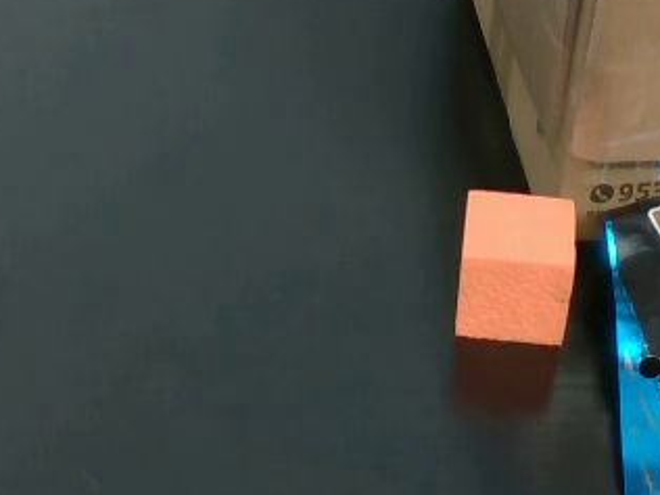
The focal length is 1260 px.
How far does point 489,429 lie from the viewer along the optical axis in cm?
40.1

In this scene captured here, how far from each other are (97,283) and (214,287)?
0.137 feet

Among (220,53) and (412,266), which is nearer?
(412,266)

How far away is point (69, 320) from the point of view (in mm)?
439

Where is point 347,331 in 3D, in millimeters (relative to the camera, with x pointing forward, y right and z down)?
(435, 6, 29)

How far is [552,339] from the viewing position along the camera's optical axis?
430 mm

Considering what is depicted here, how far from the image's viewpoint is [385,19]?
1.949ft

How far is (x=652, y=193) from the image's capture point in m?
0.460

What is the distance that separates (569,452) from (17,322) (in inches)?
7.55

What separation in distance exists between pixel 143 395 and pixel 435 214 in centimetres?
13.8

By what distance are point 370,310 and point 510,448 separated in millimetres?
76

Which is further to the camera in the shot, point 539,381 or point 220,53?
point 220,53

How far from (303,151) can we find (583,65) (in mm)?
135

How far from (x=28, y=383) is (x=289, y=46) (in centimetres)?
22.3

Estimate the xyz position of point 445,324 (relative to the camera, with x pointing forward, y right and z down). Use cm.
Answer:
(43.8, 4.0, 2.7)

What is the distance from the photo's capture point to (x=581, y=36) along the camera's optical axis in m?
0.413

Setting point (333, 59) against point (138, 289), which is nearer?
point (138, 289)

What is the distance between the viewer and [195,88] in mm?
549

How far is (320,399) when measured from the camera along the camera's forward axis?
1.347ft

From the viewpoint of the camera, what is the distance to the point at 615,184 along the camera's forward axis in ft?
1.503

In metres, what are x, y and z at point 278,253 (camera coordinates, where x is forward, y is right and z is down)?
(0.466, -0.019, 0.002)
